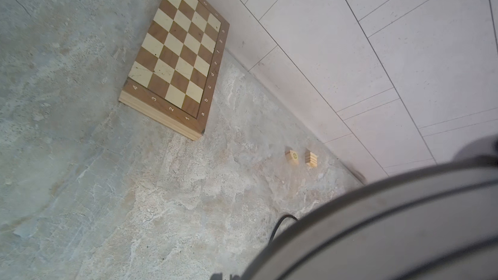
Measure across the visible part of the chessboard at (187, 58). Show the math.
Physical size ≈ 12.3 cm
Edge pixels: (144, 39), (218, 72)
Size in the image = √((218 − 144)² + (72 − 39)²) = 81 px
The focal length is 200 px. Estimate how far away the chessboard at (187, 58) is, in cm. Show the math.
Distance from the camera = focal length × physical size / size in the image = 200 × 12.3 / 81 = 30.4 cm
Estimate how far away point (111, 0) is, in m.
0.291
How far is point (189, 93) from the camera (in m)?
0.306
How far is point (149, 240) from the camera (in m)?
0.263
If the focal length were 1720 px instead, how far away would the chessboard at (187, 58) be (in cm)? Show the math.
Distance from the camera = focal length × physical size / size in the image = 1720 × 12.3 / 81 = 261.2 cm
